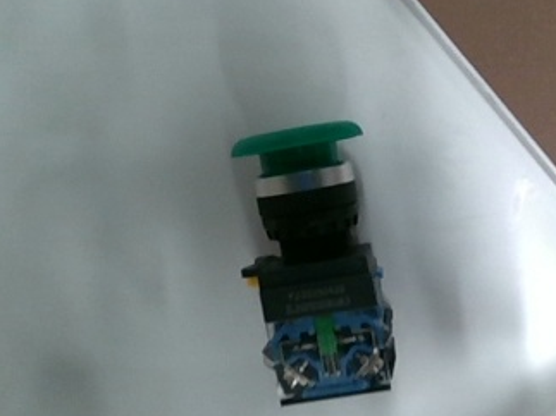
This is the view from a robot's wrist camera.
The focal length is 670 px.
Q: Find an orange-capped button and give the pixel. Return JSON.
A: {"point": null}
Q: Point to the green-capped button. Return JSON.
A: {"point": [315, 270]}
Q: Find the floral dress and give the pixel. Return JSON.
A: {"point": null}
